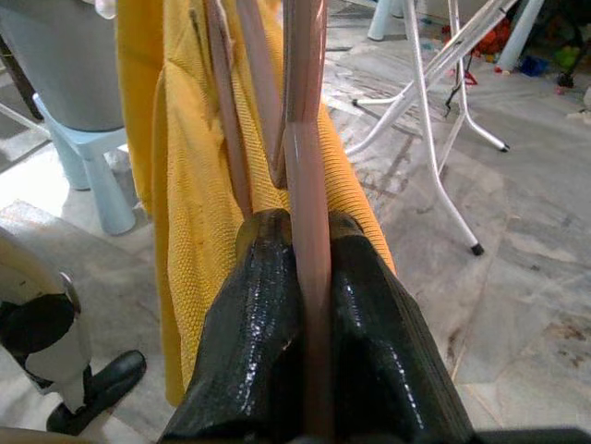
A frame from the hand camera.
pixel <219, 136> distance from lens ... 12.0 cm
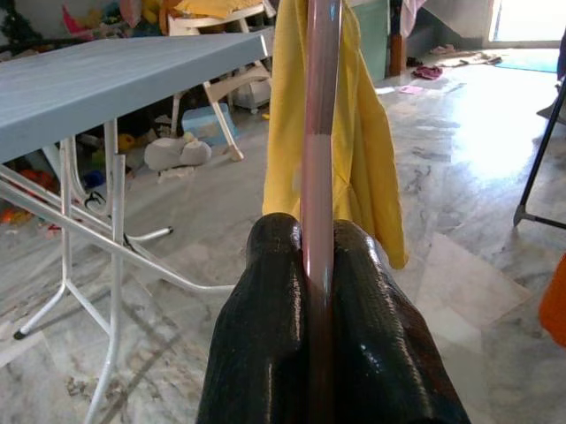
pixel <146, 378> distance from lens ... 98.2 cm
